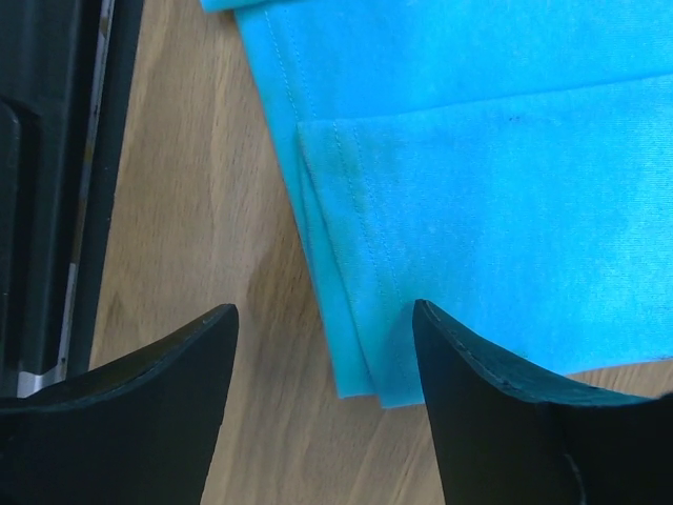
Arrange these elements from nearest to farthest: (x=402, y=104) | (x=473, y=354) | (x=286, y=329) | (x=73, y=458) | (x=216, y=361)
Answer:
(x=73, y=458)
(x=473, y=354)
(x=216, y=361)
(x=402, y=104)
(x=286, y=329)

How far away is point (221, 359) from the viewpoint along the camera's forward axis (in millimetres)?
126

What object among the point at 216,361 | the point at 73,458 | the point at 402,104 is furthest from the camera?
the point at 402,104

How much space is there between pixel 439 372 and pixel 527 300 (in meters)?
0.067

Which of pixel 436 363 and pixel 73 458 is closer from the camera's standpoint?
pixel 73 458

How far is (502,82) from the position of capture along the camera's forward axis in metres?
0.140

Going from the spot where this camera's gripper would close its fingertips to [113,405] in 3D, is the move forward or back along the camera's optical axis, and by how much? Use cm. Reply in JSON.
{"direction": "back", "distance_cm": 8.2}

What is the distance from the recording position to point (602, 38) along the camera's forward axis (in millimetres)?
134

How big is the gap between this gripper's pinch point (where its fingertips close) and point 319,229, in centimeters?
2.9

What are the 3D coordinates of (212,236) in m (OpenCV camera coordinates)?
(-0.049, -0.007, 0.162)

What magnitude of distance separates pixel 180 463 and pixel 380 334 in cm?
8.9

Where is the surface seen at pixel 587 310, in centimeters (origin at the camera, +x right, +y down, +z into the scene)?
(9.4, 2.1, 15.6)

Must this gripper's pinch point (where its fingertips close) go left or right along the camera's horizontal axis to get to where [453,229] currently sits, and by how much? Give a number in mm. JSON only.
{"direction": "right", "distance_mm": 48}

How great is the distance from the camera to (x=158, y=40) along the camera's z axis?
145mm

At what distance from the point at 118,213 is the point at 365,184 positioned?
97 millimetres

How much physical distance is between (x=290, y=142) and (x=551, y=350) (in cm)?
12.8

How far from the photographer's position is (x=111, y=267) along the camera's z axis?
16.8 cm

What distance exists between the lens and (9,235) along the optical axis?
168mm

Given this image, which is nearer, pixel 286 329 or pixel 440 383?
pixel 440 383

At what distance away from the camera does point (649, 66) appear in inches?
5.35

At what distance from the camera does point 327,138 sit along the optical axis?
147 mm

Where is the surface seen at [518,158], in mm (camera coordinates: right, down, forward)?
(63, -34, 145)

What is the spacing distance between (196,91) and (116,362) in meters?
0.101

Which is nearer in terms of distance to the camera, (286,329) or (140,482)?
(140,482)

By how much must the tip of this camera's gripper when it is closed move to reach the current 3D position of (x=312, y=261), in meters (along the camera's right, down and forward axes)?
(-0.005, -0.017, 0.010)

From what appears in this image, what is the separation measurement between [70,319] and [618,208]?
8.89 inches

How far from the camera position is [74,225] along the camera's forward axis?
0.170 meters
